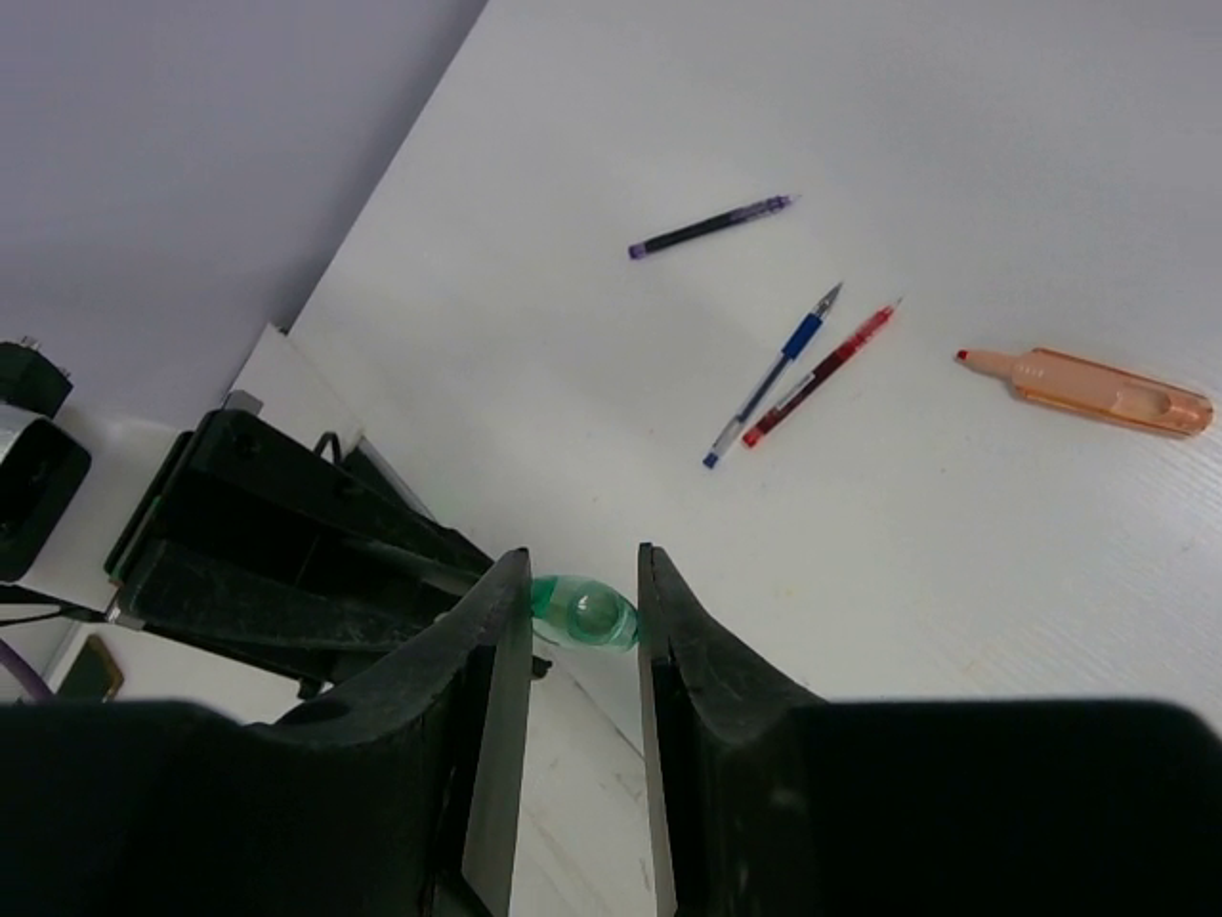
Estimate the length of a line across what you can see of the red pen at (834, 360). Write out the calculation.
Real size ≈ 12.4 cm
Opposite edges: (744, 443), (902, 299)
Size in the image = √((902 - 744)² + (443 - 299)²) = 214 px
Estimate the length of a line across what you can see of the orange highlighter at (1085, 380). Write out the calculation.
Real size ≈ 2.6 cm
Opposite edges: (1077, 410), (1091, 361)
Size in the image = √((1091 - 1077)² + (410 - 361)²) = 51 px
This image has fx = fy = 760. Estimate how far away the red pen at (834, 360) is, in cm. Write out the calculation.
Depth = focal length · real size / size in the image = 760 · 12.4 / 214 = 44.0 cm
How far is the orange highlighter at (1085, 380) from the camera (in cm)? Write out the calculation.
Depth = focal length · real size / size in the image = 760 · 2.6 / 51 = 38.7 cm
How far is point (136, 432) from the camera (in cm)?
22.5
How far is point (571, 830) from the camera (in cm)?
49.0
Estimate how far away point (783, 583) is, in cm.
44.7
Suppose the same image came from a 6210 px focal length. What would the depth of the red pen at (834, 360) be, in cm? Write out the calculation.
Depth = focal length · real size / size in the image = 6210 · 12.4 / 214 = 359.8 cm
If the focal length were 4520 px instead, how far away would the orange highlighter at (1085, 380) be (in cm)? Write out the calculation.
Depth = focal length · real size / size in the image = 4520 · 2.6 / 51 = 230.4 cm
